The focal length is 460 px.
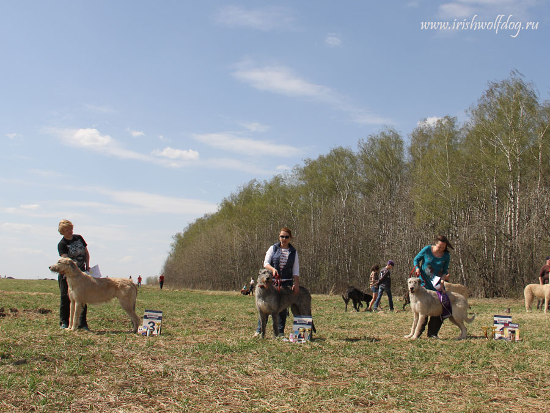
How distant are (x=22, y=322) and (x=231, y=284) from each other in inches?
1515

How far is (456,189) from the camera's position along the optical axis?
2538 cm

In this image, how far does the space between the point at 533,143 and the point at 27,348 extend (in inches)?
961

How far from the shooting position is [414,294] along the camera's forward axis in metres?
7.45

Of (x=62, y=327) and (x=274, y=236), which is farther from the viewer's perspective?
(x=274, y=236)

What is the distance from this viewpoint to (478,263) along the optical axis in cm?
2389

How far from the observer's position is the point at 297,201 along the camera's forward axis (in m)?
40.1

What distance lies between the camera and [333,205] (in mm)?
36500

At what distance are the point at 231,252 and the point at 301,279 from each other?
11.2 m

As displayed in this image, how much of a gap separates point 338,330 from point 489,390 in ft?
15.3

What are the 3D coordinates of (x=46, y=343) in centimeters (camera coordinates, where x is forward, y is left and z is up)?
(605, 299, -179)

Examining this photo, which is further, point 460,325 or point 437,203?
point 437,203

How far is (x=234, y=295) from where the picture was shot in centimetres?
2931

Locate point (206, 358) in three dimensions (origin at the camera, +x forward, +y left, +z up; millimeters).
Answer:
(5309, 790, -1745)

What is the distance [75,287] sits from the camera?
749 cm

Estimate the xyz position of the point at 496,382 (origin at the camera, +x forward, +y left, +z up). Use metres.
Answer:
(4.43, -2.12, -1.69)

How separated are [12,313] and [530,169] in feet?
75.3

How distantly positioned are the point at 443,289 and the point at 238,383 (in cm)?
447

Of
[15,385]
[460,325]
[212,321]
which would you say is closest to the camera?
[15,385]

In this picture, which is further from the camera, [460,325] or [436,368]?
[460,325]

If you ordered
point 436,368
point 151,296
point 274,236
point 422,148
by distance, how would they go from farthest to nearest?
point 274,236 → point 422,148 → point 151,296 → point 436,368

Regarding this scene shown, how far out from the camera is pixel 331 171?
36.7 m

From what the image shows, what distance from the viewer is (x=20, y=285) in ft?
108
